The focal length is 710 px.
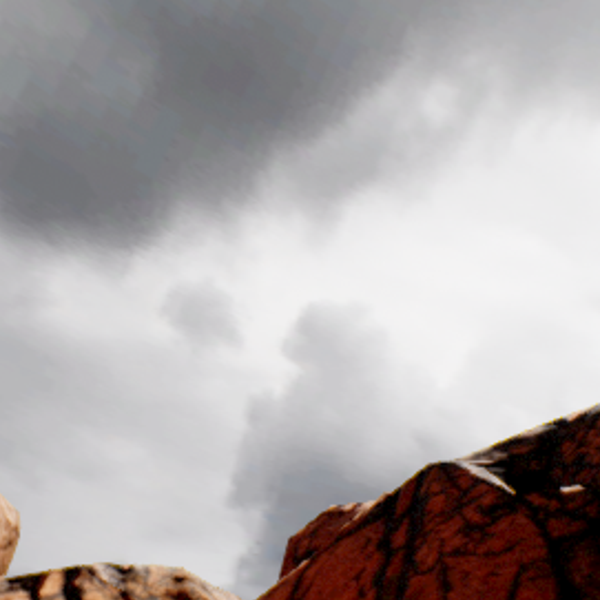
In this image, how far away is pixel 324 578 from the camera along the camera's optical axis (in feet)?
47.9

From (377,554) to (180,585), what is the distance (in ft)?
115

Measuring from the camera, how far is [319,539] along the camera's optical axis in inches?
729

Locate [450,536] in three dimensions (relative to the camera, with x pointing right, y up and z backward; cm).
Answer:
(243, -406, -1254)

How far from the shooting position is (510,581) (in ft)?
36.1

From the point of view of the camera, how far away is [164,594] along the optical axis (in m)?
43.5

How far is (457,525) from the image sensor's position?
12688mm

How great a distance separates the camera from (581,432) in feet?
49.3

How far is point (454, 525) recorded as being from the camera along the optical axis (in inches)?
501

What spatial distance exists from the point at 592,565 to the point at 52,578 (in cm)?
3592

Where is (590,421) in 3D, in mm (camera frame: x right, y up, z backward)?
(5489, -2458, -15161)

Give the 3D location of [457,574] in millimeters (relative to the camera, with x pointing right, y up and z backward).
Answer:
(2371, -4386, -11695)

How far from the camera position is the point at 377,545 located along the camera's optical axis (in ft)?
46.8

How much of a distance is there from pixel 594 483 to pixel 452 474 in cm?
267

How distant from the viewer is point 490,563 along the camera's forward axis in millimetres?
11517
